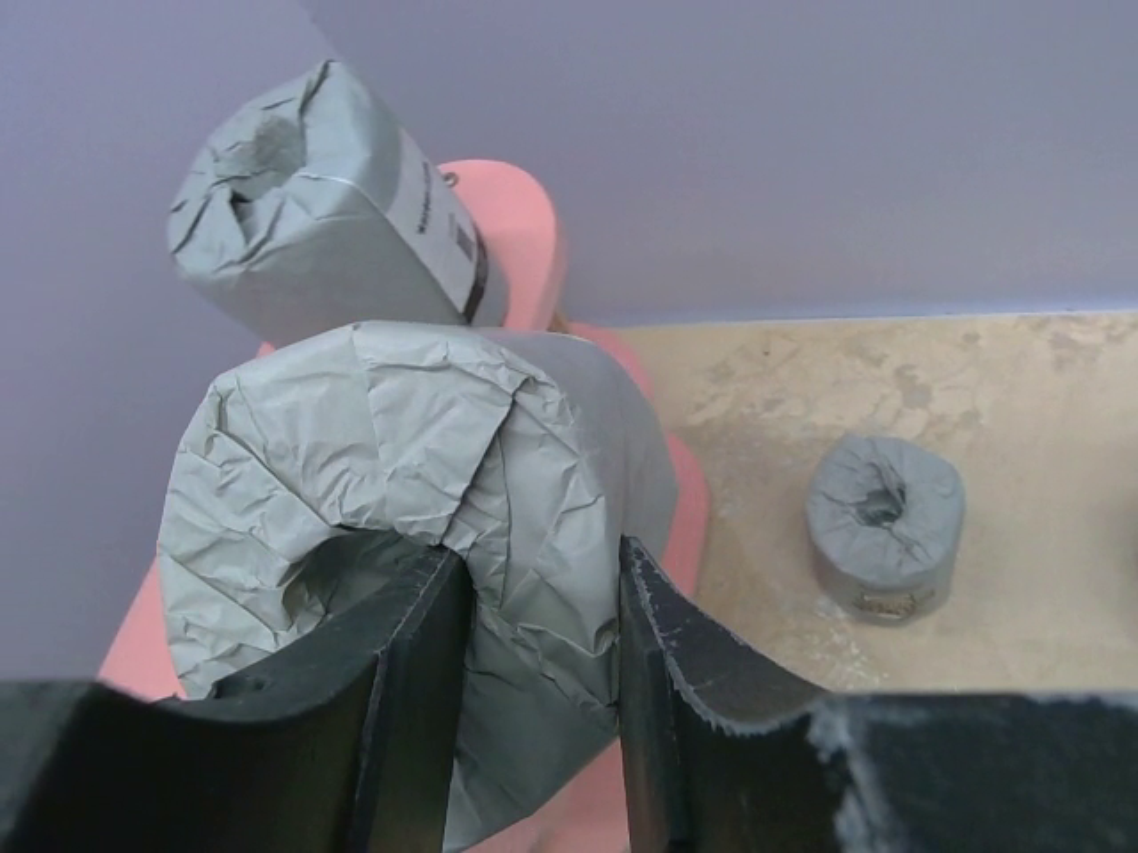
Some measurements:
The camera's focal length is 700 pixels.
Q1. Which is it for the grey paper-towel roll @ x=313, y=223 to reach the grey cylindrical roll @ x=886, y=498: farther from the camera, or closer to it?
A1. Farther.

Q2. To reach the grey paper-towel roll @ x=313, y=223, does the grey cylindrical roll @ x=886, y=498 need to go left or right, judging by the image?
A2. Left.

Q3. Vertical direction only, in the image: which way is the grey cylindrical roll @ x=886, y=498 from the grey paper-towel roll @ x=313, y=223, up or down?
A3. Down.

